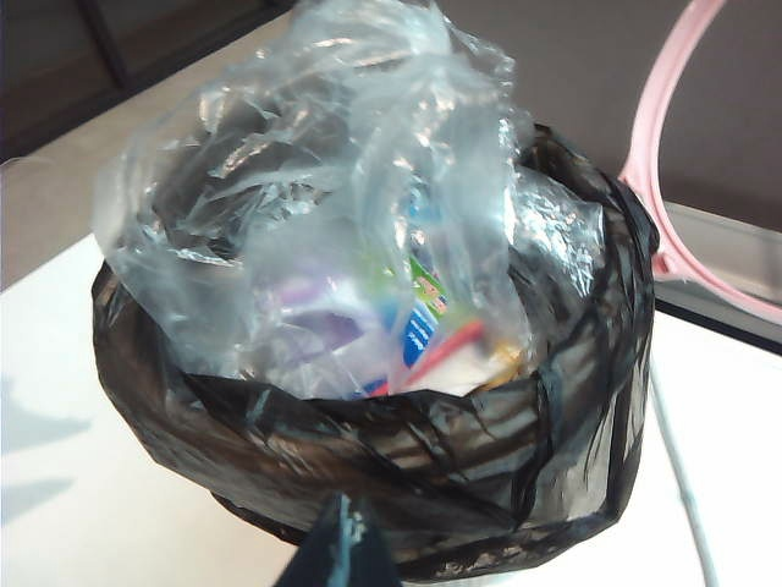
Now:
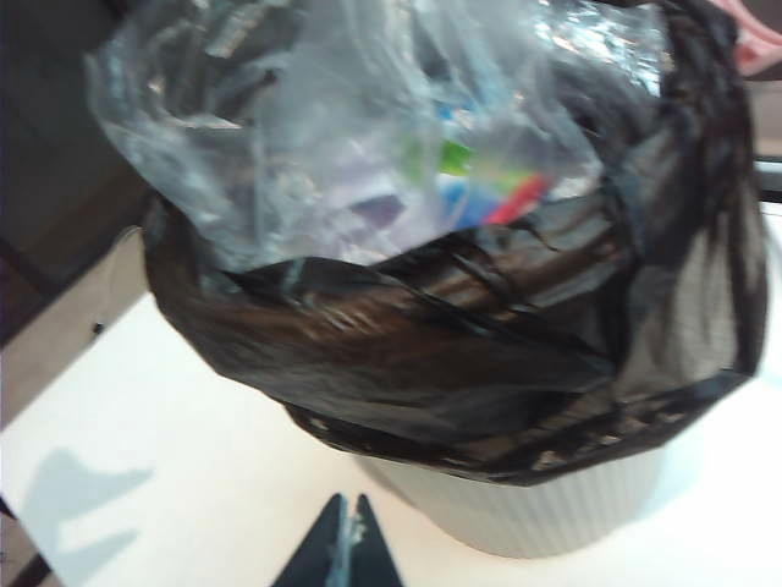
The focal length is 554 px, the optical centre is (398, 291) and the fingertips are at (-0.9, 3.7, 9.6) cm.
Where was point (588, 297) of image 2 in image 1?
[509, 475]
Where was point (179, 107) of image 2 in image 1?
[167, 208]
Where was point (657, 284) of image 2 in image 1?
[560, 464]
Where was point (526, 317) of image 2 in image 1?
[458, 486]
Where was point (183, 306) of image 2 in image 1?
[139, 403]
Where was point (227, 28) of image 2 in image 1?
[232, 151]
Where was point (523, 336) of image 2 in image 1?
[452, 499]
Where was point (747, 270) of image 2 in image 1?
[626, 436]
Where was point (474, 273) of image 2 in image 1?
[423, 442]
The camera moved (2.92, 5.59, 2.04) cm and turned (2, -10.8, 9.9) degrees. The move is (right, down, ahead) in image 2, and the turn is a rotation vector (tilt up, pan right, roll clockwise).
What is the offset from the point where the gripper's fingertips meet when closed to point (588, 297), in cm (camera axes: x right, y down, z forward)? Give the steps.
In image 1: (509, 475)
Lens distortion: small
With the camera's turn undone = (509, 475) rotated by (-2, 10.8, -9.9) degrees = (660, 476)
Shift in y = 476 - 297 = 179 px
Pixels from centre = 476 - 291 = 185 px
Depth = (focal length · move down - pixels from centre · move ahead) / shift = (554 · 5.59 - 185 · 2.04) / 179 = (3096.86 - 377.4) / 179 = 2719.46 / 179 = 15.2 cm
Right of the camera = (x - centre x) · depth / focal length = (588 - 398) · 15.2 / 554 = 5.2 cm
Down from the camera = (y - centre y) · depth / focal length = (297 - 291) · 15.2 / 554 = 0.2 cm
Offset = (right, down, depth) - fingertips = (5.2, 0.2, 15.2) - (-0.9, 3.7, 9.6) = (6.1, -3.5, 5.6) cm
Between the fingers? no
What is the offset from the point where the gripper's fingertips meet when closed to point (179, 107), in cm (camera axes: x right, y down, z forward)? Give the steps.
In image 1: (167, 208)
Lens distortion: small
With the camera's turn undone = (167, 208) rotated by (-2, 10.8, -9.9) degrees = (274, 262)
Shift in y = 262 - 107 = 155 px
Pixels from centre = 262 - 291 = -29 px
Depth = (focal length · move down - pixels from centre · move ahead) / shift = (554 · 5.59 - (-29) · 2.04) / 155 = (3096.86 - (-59.16)) / 155 = 3156.02 / 155 = 20.4 cm
Right of the camera = (x - centre x) · depth / focal length = (179 - 398) · 20.4 / 554 = -8.1 cm
Down from the camera = (y - centre y) · depth / focal length = (107 - 291) · 20.4 / 554 = -6.8 cm
Offset = (right, down, depth) - fingertips = (-8.1, -6.8, 20.4) - (-0.9, 3.7, 9.6) = (-7.2, -10.5, 10.8) cm
Between the fingers? no
